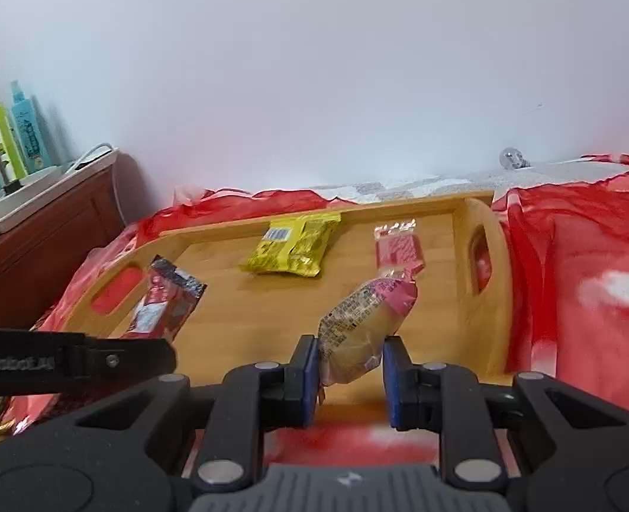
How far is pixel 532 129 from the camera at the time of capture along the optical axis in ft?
1.809

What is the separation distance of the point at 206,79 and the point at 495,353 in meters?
0.600

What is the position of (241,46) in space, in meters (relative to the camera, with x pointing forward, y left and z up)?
(0.601, 0.114, 0.309)

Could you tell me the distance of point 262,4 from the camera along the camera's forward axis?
559 mm

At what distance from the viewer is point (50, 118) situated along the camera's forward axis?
2.482 feet

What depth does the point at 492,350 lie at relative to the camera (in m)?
0.214

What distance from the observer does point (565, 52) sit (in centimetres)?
48.2

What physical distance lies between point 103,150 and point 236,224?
43.6 centimetres

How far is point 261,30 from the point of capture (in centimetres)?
58.1

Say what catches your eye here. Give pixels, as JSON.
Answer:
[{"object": "soft pink-ended pouch", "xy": [361, 328]}]

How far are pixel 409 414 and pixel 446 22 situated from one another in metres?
0.562

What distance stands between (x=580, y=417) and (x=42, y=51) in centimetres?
95.4

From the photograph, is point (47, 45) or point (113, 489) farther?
point (47, 45)

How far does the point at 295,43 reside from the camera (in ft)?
1.903

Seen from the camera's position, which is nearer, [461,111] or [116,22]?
[461,111]

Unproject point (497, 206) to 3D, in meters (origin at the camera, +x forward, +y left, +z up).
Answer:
(0.397, -0.176, 0.047)

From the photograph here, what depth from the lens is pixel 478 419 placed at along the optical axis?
2.84 inches

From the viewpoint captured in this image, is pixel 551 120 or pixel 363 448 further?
pixel 551 120
